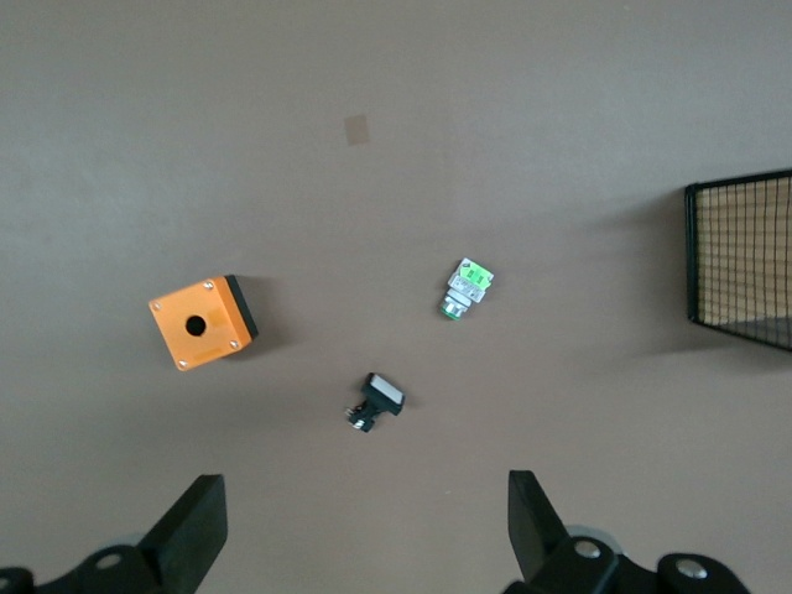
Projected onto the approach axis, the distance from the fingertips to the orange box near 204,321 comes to 12.8 in.
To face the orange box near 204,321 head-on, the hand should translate 7.4 in to the left and 0.6 in up.
